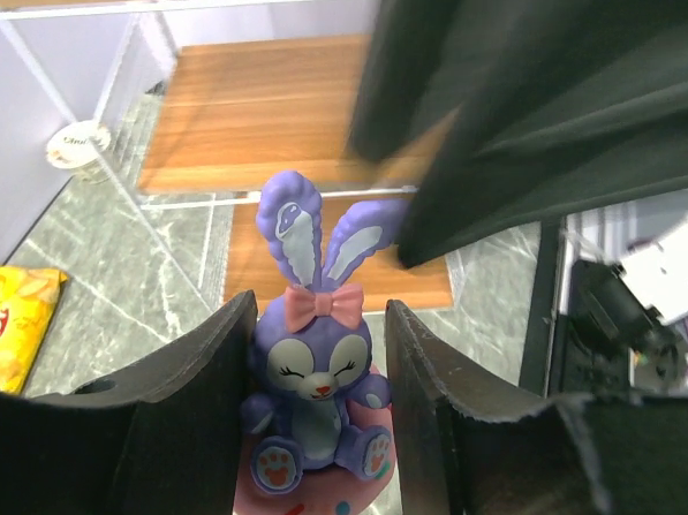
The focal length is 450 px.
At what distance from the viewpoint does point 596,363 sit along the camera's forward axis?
1.686 feet

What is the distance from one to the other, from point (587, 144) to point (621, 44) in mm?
19

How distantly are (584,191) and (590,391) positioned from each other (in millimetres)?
497

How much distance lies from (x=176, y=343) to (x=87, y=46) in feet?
2.472

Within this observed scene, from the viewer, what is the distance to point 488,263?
597mm

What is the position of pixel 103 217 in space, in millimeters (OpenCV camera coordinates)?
(-360, -60, 668)

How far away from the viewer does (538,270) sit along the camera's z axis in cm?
58.9

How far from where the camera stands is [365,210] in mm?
116

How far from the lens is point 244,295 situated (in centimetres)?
14.2

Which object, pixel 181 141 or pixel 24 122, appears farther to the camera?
pixel 24 122

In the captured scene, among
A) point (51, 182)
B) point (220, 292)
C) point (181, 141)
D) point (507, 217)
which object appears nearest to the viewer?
point (507, 217)

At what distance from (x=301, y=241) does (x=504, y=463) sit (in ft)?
0.242

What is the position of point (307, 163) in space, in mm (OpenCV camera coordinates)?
(-30, -78, 370)

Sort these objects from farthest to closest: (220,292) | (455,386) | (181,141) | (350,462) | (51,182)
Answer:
(51,182), (220,292), (181,141), (350,462), (455,386)

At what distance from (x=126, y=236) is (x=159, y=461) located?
2.138ft

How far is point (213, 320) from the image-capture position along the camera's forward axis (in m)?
0.119

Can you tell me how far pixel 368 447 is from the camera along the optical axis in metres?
0.124

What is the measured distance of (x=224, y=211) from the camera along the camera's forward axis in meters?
0.662

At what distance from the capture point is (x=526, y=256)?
59.9 centimetres

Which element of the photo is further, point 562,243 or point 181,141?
point 562,243

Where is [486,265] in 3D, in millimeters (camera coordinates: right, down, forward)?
(188, 11, 595)

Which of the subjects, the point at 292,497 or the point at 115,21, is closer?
the point at 292,497

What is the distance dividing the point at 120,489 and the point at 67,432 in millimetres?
20
